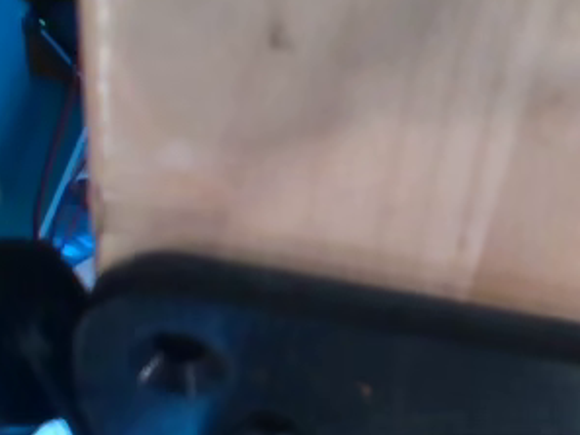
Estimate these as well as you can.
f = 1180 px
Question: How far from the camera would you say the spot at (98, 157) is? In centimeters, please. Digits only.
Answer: 11.8

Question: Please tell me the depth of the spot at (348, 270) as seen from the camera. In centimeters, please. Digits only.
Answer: 12.4

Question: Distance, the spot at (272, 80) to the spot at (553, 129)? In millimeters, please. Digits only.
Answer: 26

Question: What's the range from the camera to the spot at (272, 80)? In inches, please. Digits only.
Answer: 4.3

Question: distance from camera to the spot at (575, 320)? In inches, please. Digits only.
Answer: 4.9

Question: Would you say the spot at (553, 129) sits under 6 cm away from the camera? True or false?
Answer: false

